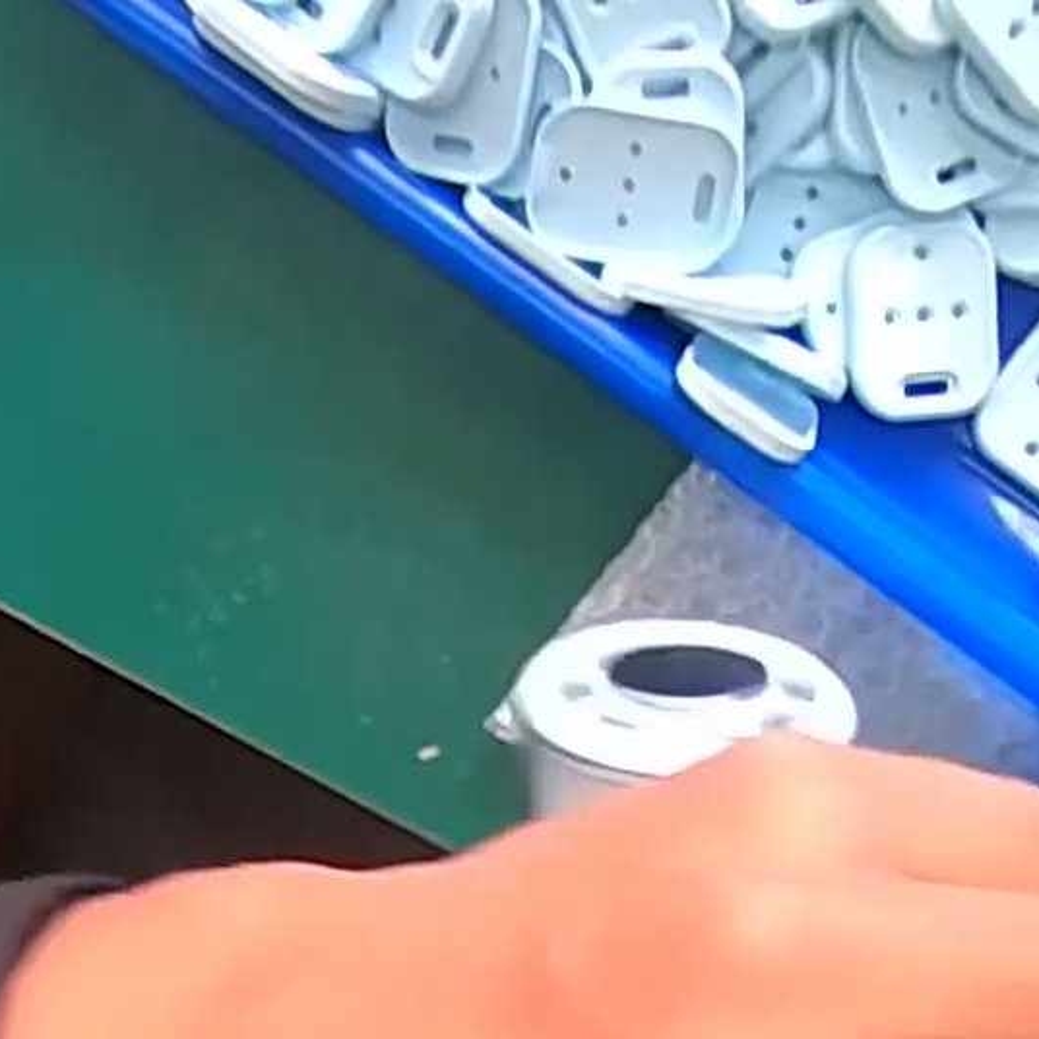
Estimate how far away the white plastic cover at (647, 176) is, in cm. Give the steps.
Edge pixels: (525, 198), (743, 198)
True span ≈ 4.2 cm
Apparent span = 743 − 525 = 218 px
Focal length ≈ 1350 px
Depth = focal length × true span ÷ apparent span = 1350 × 4.2 ÷ 218 = 26.0 cm
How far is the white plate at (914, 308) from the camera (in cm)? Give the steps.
Edge pixels: (922, 220), (922, 420)
True span ≈ 4.1 cm
Apparent span = 420 − 220 = 200 px
Depth = focal length × true span ÷ apparent span = 1350 × 4.1 ÷ 200 = 27.7 cm
